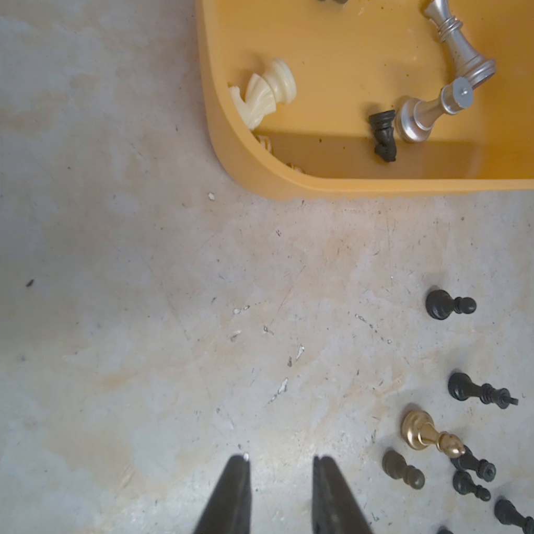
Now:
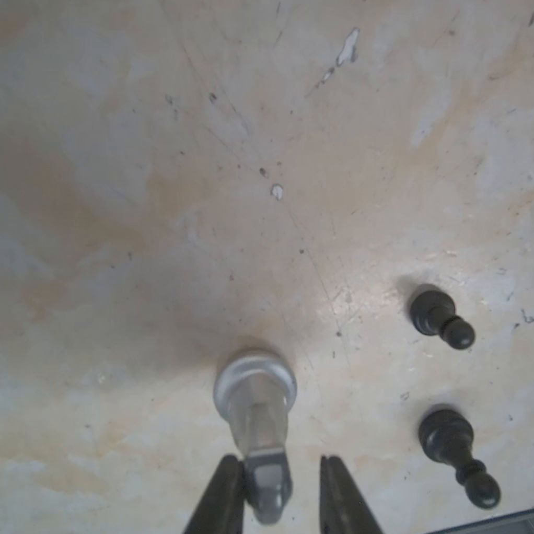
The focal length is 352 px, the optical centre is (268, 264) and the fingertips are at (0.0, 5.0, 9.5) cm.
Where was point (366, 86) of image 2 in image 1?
[290, 402]
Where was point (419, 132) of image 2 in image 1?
[315, 422]
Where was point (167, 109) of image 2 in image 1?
[194, 416]
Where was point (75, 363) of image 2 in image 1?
out of view
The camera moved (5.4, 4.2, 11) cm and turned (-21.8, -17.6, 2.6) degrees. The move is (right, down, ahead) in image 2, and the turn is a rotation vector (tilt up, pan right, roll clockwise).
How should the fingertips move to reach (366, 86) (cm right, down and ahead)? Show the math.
Match in image 1: (290, 402)
Lens distortion: small, but non-square pixels can throw off triangulation
Depth ≈ 10.3 cm
Right of the camera ≈ 2.9 cm
Down from the camera ≈ -4.9 cm
From the fingertips = (right, down, depth) - fingertips = (2.9, -4.9, 10.3) - (0.0, 5.0, 9.5) = (2.9, -9.9, 0.8) cm
Between the fingers? no
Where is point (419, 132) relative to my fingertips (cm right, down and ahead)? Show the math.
Match in image 1: (315, 422)
Lens distortion: small, but non-square pixels can throw off triangulation
Depth ≈ 10.8 cm
Right of the camera ≈ 4.7 cm
Down from the camera ≈ -3.8 cm
From the fingertips = (right, down, depth) - fingertips = (4.7, -3.8, 10.8) - (0.0, 5.0, 9.5) = (4.7, -8.8, 1.3) cm
Between the fingers? no
